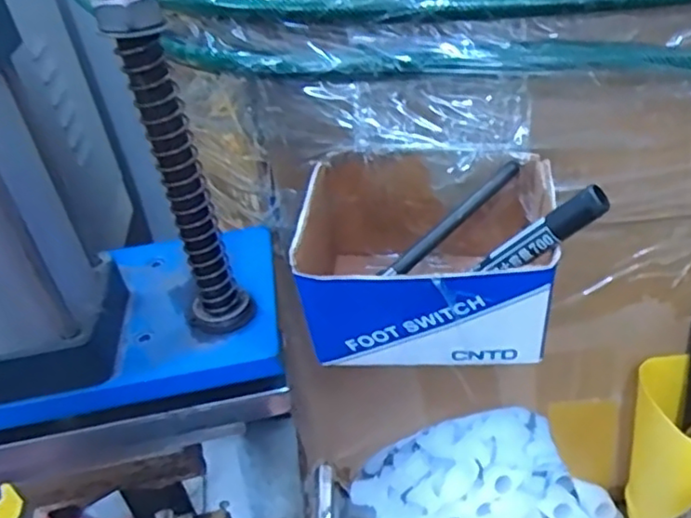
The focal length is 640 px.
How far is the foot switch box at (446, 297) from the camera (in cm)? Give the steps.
Opposite edges: (287, 260), (559, 260)
True size ≈ 14.3 cm
Size in the image = 559 - 287 = 272 px
Depth = focal length · true size / size in the image = 640 · 14.3 / 272 = 33.6 cm
